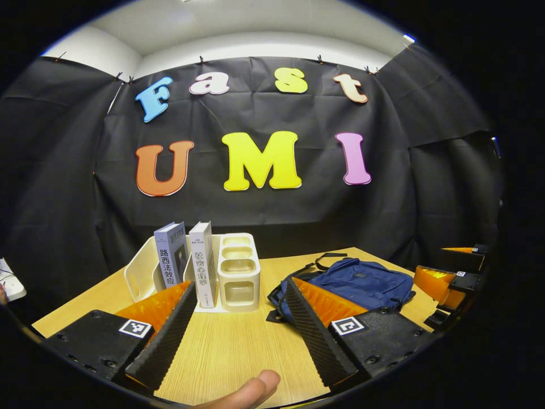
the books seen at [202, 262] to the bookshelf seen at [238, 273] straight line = 0.086 meters.
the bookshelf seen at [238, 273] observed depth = 0.382 meters.
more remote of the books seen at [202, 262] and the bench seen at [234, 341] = The books.
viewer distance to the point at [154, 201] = 0.688 meters.
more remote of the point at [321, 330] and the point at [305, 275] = The point at [305, 275].
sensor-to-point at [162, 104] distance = 0.699 meters.
